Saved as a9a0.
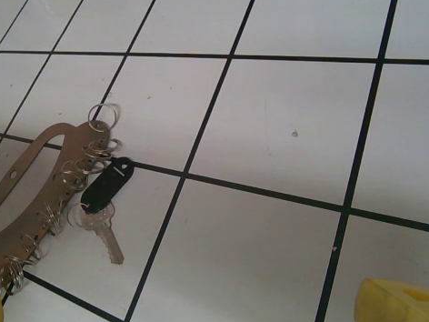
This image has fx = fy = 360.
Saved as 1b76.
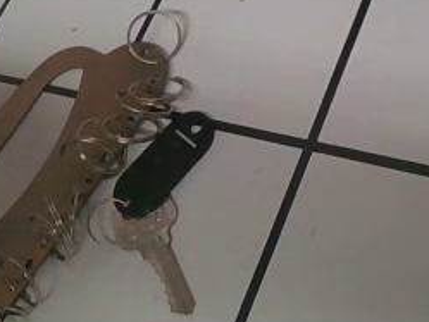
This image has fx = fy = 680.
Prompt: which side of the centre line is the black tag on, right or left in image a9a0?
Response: left

